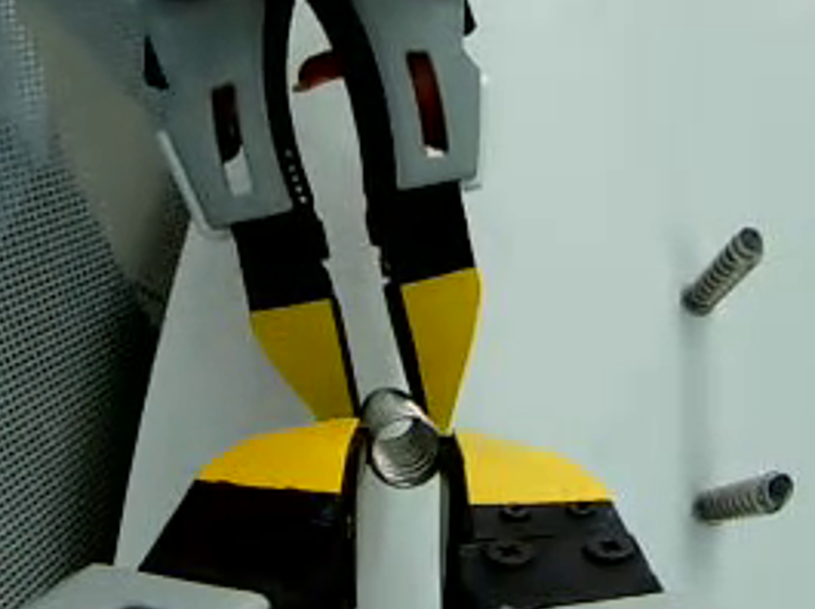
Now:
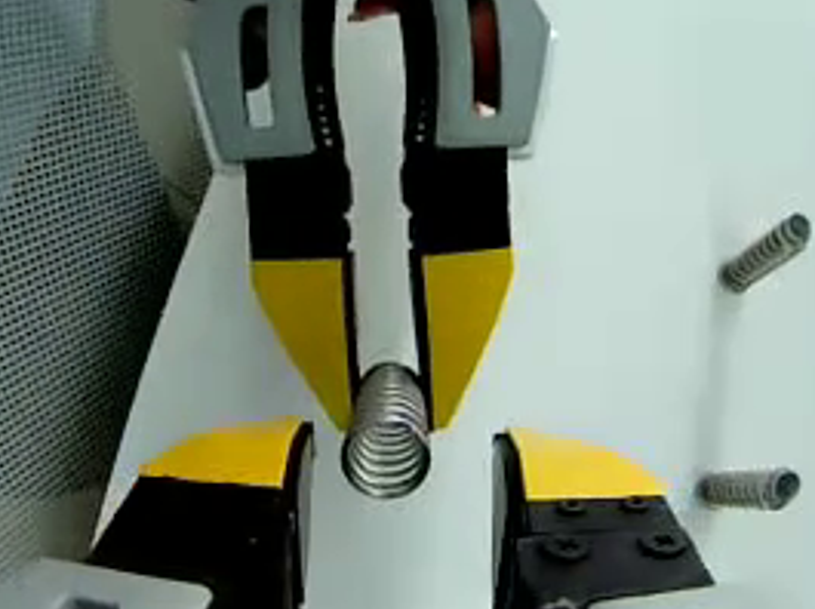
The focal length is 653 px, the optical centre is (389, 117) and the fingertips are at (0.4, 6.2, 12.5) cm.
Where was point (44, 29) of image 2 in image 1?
out of view
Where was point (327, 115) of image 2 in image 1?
[297, 175]
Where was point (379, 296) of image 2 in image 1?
[365, 331]
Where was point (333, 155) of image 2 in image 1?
[307, 209]
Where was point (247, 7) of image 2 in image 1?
[216, 87]
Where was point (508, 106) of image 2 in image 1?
[454, 145]
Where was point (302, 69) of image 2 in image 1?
[271, 136]
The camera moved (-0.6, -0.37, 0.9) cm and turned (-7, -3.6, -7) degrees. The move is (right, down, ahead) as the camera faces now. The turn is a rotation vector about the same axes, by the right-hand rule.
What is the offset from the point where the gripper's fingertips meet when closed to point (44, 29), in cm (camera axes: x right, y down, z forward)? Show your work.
Same point in image 1: out of view, so can't triangulate
Depth by eye ≈ 25.4 cm
Right of the camera ≈ -15.0 cm
Down from the camera ≈ -3.8 cm
From the fingertips = (right, down, depth) − fingertips = (-15.0, -3.8, 25.4) − (0.4, 6.2, 12.5) = (-15.4, -10.0, 12.9) cm
Between the fingers? no
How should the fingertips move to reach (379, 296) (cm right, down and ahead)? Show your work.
Same point in image 1: (365, 331)
Lens distortion: too large to triangulate
Depth by eye ≈ 25.6 cm
Right of the camera ≈ -0.4 cm
Down from the camera ≈ 7.2 cm
From the fingertips = (right, down, depth) − fingertips = (-0.4, 7.2, 25.6) − (0.4, 6.2, 12.5) = (-0.8, 1.0, 13.1) cm
Between the fingers? no
